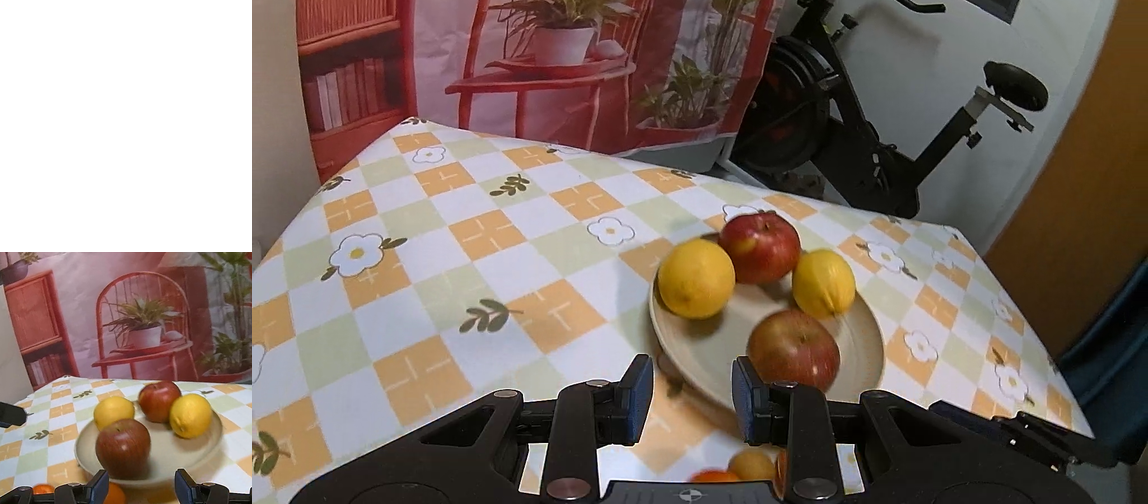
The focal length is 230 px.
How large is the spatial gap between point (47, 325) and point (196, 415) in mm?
769

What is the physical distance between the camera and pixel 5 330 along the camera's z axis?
1.11 metres

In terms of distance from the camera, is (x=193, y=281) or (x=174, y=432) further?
(x=193, y=281)

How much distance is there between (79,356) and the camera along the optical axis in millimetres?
930

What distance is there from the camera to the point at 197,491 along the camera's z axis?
3.55 inches

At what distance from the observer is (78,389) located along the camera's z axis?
0.59 m

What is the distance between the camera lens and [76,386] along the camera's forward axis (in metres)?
0.61

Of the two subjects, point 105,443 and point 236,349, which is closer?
point 105,443

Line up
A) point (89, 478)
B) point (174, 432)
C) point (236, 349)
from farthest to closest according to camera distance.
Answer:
point (236, 349), point (174, 432), point (89, 478)

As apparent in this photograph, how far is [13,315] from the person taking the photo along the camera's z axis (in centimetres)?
82.3

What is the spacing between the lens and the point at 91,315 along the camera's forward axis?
899 mm

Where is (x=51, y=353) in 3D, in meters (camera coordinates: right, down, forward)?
(-0.301, -0.108, 0.899)

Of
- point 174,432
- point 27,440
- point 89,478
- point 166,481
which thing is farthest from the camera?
point 27,440

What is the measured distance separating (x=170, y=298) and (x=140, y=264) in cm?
19.5

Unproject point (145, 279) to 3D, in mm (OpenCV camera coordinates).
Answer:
(72, -418, 897)

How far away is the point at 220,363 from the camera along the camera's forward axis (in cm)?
107.7

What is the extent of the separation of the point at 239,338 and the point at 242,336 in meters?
0.02

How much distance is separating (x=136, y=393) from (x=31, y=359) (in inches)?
23.09

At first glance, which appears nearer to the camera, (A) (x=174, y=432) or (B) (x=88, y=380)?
(A) (x=174, y=432)

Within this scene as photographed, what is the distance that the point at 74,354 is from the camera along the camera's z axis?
0.92 metres

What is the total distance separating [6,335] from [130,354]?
69.5 centimetres

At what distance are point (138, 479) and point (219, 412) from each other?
183mm

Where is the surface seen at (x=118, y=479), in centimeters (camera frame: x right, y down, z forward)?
(-0.9, 10.6, 22.4)
